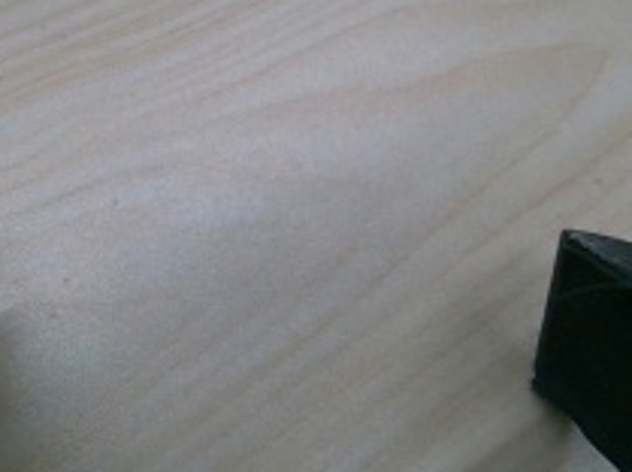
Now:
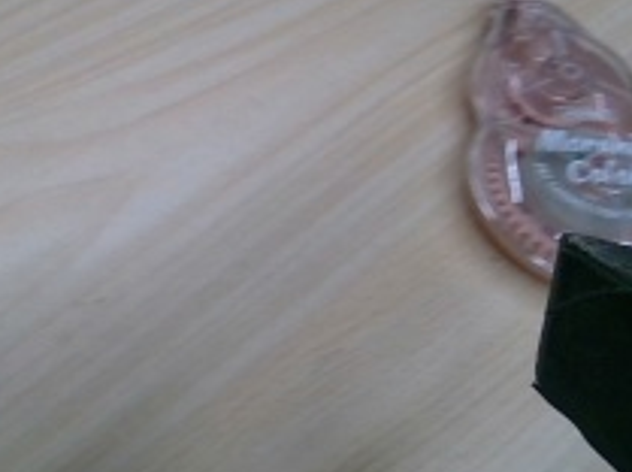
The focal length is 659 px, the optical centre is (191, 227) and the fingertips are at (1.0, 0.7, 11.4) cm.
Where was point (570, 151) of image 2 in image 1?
out of view
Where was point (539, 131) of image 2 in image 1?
out of view
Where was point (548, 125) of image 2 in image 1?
out of view
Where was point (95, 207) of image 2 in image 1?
[564, 77]
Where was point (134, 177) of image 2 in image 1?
[602, 47]
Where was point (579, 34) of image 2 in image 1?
out of view
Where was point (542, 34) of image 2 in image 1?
out of view
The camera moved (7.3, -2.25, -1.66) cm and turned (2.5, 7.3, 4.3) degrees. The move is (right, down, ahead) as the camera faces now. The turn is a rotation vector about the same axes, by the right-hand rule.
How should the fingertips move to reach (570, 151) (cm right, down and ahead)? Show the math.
Match in image 1: out of view, so can't triangulate
Estimated depth ≈ 15.3 cm
Right of the camera = (x − centre x) × depth / focal length = (570 − 191) × 15.3 / 659 = 8.8 cm
Down from the camera = (y − centre y) × depth / focal length = (151 − 227) × 15.3 / 659 = -1.8 cm
From the fingertips = (right, down, depth) − fingertips = (8.8, -1.8, 15.3) − (1.0, 0.7, 11.4) = (7.8, -2.5, 3.9) cm
Is that point where the fingertips would close? no
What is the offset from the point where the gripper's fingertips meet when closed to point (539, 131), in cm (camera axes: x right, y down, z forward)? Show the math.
Match in image 1: out of view, so can't triangulate
Estimated depth ≈ 15.6 cm
Right of the camera = (x − centre x) × depth / focal length = (539 − 191) × 15.6 / 659 = 8.2 cm
Down from the camera = (y − centre y) × depth / focal length = (131 − 227) × 15.6 / 659 = -2.3 cm
From the fingertips = (right, down, depth) − fingertips = (8.2, -2.3, 15.6) − (1.0, 0.7, 11.4) = (7.2, -3.0, 4.2) cm
Is that point where the fingertips would close? no
